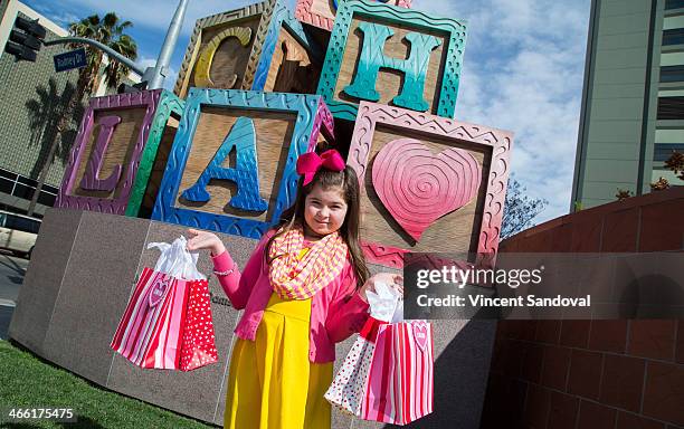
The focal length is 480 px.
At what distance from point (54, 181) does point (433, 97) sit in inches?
1041

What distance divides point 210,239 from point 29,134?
85.4 feet

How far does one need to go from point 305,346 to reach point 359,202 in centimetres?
70

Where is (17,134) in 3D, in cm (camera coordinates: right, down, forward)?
(-1546, -380, 2262)

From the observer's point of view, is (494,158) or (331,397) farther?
(494,158)

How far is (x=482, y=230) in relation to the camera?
375 cm

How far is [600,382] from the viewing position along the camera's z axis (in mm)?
2619

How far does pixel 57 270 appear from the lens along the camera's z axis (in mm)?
4738

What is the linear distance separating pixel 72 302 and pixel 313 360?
11.3ft

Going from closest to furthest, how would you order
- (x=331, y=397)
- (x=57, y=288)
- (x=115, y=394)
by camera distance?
(x=331, y=397), (x=115, y=394), (x=57, y=288)

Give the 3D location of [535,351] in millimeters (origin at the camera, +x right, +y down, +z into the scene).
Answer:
(1424, 1005, 3490)

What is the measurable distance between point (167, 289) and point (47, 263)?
352 cm

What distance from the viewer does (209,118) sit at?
14.2ft

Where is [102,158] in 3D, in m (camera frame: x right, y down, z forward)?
(-2.41, -0.57, 4.77)

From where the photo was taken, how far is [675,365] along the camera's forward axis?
2.09 metres

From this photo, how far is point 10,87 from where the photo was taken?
71.8 ft

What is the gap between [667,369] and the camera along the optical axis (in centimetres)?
213

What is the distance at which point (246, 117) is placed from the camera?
418 cm

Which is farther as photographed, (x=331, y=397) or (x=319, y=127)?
(x=319, y=127)

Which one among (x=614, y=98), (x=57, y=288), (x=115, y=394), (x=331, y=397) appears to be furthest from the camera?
(x=614, y=98)

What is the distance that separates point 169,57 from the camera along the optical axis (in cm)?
732

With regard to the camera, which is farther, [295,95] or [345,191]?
[295,95]

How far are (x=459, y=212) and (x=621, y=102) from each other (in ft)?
71.1
